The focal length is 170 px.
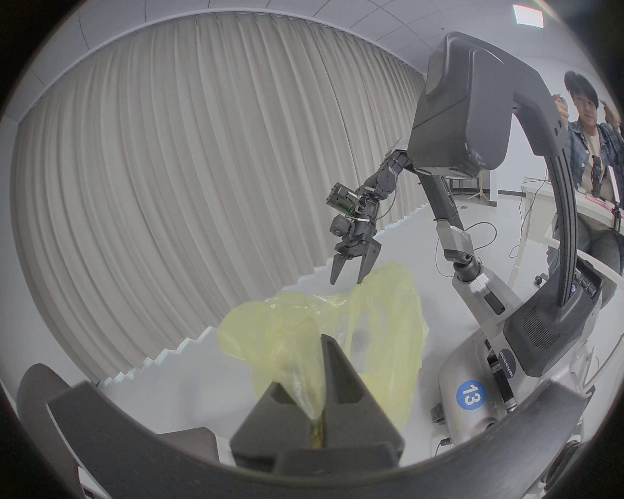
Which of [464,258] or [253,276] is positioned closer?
[464,258]

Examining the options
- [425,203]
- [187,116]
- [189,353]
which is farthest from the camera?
[425,203]

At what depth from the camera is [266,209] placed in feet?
4.099

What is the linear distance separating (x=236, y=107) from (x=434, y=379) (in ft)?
6.602

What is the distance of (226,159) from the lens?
1.024 m

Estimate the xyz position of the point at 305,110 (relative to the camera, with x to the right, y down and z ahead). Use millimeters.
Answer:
(-48, -1200, 1188)

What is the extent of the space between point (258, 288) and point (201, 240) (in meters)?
0.618

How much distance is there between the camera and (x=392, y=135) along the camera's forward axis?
1683mm

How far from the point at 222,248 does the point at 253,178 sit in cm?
56.6

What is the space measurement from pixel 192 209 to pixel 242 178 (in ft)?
1.406

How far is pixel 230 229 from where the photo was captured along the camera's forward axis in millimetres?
1184

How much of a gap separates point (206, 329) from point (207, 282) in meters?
0.456

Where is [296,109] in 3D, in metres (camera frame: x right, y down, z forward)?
(-0.131, -1.206, 1.171)

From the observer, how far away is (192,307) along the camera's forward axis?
3.726 ft

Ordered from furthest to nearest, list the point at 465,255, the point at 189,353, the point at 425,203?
the point at 425,203 → the point at 189,353 → the point at 465,255

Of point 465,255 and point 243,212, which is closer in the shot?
point 465,255

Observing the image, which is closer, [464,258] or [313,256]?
[464,258]

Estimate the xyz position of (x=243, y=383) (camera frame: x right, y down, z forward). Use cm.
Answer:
(-38.6, 75.5, 75.7)

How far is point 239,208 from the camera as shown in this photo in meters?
1.135

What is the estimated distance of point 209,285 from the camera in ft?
3.798

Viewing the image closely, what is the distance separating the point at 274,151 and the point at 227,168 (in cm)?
39.3

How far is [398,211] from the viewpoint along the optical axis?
219.5 cm

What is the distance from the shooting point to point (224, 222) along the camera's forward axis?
113.8 cm
